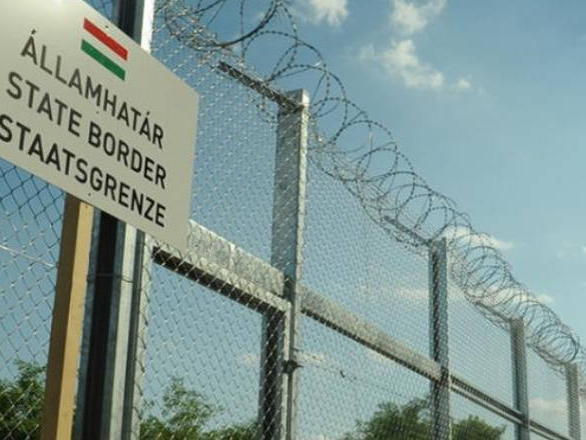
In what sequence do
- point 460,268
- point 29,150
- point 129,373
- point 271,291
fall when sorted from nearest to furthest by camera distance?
1. point 29,150
2. point 129,373
3. point 271,291
4. point 460,268

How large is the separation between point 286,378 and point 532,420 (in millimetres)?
3745

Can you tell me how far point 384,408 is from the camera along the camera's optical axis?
16.4 feet

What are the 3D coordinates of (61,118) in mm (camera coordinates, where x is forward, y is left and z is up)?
(2189, 468, 206)

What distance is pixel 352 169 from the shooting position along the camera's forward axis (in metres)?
4.89

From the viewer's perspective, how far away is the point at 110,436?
2826 millimetres

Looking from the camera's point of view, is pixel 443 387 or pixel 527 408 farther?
pixel 527 408

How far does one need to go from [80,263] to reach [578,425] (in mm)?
7270

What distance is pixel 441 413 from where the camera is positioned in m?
5.64

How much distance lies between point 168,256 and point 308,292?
1.05m

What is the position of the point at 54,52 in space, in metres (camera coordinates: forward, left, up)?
(2.23, 0.49, 0.35)

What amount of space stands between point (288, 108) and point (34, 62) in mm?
2193

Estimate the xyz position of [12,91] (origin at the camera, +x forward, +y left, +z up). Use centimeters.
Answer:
(209, 54, 25)

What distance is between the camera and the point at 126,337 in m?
2.89

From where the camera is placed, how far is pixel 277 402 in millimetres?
3791

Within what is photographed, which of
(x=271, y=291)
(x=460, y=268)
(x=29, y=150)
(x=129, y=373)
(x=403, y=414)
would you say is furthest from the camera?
(x=460, y=268)

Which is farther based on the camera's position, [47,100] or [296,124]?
[296,124]

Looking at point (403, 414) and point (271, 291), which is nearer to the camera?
point (271, 291)

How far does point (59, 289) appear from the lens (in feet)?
7.61

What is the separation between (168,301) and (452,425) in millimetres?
2886

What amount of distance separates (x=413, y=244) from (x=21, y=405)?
9.13ft

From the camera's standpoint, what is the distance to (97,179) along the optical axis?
226 centimetres

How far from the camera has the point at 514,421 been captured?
693 centimetres
